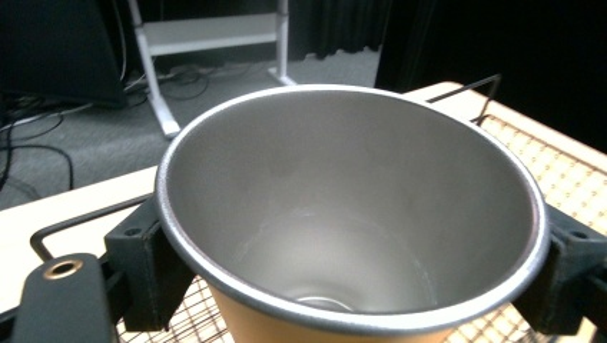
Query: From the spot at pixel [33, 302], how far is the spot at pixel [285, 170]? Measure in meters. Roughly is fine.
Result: approximately 0.07 meters
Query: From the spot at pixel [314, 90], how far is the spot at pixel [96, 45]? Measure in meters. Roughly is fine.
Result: approximately 1.41 meters
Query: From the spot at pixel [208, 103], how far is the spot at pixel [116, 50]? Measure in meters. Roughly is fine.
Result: approximately 0.54 meters
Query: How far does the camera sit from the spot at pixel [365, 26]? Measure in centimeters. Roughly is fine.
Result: approximately 225 centimeters
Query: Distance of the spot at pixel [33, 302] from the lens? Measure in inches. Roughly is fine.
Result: approximately 2 inches
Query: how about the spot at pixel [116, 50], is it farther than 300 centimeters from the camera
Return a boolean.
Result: false
